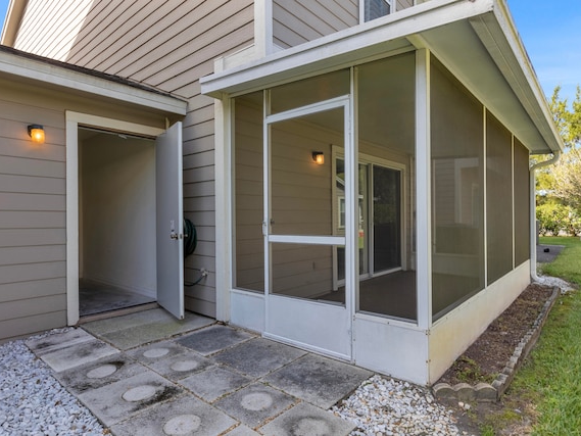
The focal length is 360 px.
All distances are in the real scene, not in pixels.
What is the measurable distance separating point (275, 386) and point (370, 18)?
5.59 m

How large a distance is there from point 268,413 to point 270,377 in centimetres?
47

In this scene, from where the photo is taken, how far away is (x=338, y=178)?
3.33 meters

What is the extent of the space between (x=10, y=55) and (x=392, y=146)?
340 cm

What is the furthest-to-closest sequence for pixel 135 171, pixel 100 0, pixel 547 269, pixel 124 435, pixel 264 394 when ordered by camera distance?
1. pixel 547 269
2. pixel 100 0
3. pixel 135 171
4. pixel 264 394
5. pixel 124 435

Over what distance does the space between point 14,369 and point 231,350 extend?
5.38 feet

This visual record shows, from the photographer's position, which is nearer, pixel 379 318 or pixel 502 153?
pixel 379 318

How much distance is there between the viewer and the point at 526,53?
9.40 ft

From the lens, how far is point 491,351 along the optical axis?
10.4ft

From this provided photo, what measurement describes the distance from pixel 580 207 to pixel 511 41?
15804mm

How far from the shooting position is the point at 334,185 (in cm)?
353

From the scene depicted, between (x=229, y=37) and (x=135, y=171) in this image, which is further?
(x=135, y=171)

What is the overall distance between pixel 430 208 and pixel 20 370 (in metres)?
3.30

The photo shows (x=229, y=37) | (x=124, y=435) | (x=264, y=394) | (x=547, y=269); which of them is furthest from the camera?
(x=547, y=269)

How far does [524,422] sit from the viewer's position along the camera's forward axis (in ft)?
6.90

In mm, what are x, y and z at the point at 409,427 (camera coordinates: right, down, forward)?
(683, 1197, 2040)

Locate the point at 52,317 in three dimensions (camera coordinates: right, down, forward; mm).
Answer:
(-2346, 977, 3522)

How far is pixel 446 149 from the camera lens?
2.88 metres

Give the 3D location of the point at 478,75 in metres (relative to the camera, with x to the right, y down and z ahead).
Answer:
(1.59, -1.21, 3.03)

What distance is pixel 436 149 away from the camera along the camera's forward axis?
2.70 meters

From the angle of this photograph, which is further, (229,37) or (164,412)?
(229,37)

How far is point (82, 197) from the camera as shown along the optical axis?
7.02 metres

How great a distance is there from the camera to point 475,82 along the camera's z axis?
3188mm
